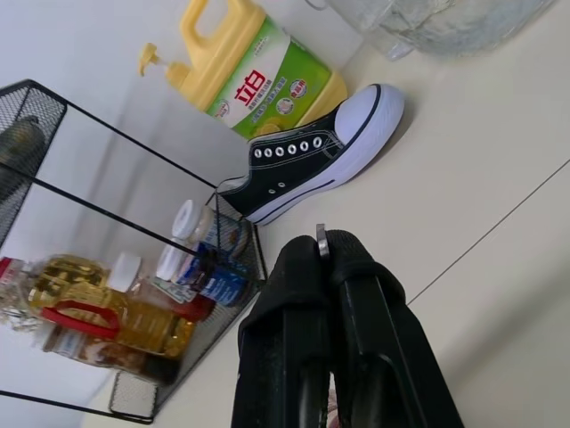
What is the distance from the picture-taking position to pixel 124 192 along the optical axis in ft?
1.910

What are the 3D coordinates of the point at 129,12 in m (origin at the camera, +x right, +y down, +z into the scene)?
(-0.200, -0.266, 0.459)

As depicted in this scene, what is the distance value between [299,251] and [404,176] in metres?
0.254

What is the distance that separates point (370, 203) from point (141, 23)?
1.281 ft

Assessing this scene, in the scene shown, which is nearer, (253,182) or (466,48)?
(466,48)

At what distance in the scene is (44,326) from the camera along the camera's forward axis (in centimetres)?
45.2

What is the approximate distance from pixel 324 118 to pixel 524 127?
7.24 inches

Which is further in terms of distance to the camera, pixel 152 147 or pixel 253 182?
pixel 152 147

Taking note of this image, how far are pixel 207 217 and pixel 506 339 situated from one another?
1.232ft

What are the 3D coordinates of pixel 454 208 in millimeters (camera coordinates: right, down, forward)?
(124, -4, 250)

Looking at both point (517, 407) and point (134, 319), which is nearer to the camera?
point (517, 407)

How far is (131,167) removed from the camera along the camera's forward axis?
56.2 cm

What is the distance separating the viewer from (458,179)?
0.260 m

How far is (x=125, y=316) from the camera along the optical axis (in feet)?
1.617

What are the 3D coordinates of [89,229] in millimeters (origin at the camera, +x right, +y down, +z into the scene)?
(-335, 27, 612)

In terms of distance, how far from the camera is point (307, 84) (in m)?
0.435

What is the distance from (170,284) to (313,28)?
16.16 inches

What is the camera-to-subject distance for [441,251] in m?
0.242

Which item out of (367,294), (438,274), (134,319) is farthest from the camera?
(134,319)

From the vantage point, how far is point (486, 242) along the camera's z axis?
21.7 cm

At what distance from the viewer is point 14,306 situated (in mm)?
522

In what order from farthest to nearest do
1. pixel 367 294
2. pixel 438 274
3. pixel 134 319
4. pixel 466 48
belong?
pixel 134 319 → pixel 466 48 → pixel 438 274 → pixel 367 294

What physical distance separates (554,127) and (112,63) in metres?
0.511
